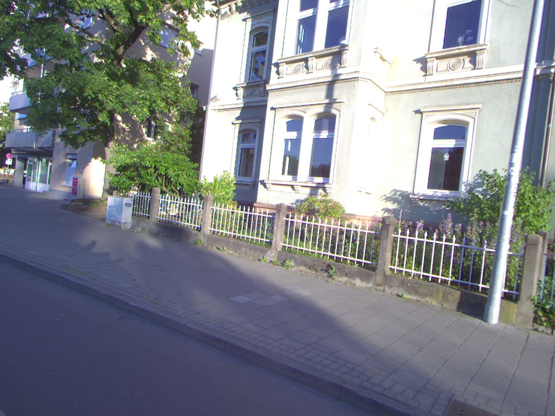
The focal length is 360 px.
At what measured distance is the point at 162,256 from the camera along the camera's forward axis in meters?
8.18

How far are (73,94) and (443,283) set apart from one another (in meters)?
13.0

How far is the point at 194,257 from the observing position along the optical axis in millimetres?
8301

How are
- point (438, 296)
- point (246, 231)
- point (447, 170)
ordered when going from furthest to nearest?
point (447, 170) → point (246, 231) → point (438, 296)

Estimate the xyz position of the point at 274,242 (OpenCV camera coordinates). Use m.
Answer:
(-0.05, 0.75, 8.18)

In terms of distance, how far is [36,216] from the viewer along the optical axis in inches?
540

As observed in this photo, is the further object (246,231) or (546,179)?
(246,231)

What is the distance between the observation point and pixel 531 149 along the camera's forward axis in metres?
8.09

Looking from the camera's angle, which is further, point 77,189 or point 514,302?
point 77,189

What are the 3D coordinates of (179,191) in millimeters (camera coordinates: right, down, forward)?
(-3306, -545, 12529)

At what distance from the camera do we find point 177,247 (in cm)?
965

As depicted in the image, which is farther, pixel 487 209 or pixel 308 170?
pixel 308 170

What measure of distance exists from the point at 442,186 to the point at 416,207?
5.47ft

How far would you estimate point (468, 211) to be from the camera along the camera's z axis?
8.28 meters

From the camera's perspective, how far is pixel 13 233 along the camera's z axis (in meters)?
9.52

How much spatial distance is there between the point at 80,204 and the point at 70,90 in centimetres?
534

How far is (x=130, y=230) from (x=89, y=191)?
9.40 metres

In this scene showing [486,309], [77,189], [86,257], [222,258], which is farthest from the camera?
[77,189]

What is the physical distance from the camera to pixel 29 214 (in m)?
14.5

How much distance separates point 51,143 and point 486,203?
24676 mm

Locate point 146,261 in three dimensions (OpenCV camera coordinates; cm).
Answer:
(-265, 105, 753)

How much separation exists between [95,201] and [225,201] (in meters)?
8.58

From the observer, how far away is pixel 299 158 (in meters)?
13.4
